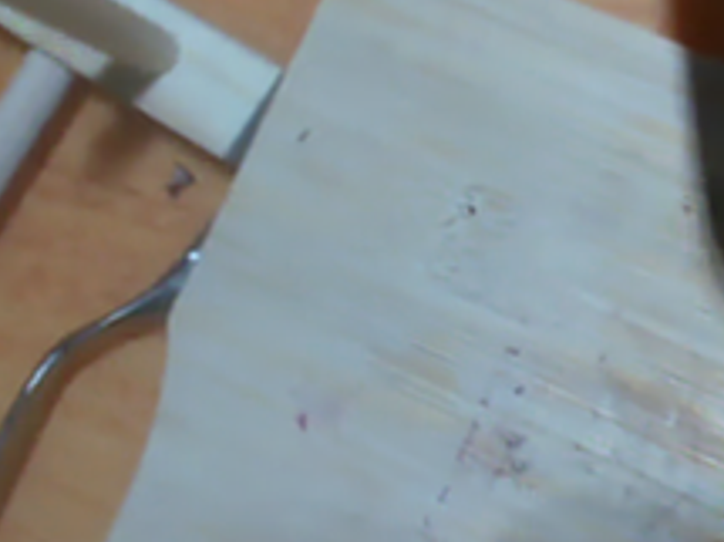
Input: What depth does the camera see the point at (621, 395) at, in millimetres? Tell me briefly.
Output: The point at (621, 395) has a depth from the camera of 251 mm.
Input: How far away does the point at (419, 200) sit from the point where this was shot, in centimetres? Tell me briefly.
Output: Measured from the camera, the point at (419, 200) is 26.1 cm away.
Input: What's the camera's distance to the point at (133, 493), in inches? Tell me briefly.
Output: In this image, the depth of the point at (133, 493) is roughly 10.5 in.
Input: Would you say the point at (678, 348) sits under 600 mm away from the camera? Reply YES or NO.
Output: YES.
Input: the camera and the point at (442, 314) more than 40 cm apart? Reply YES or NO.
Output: NO.
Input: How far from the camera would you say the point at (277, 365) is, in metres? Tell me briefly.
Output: In this image, the depth of the point at (277, 365) is roughly 0.263 m.
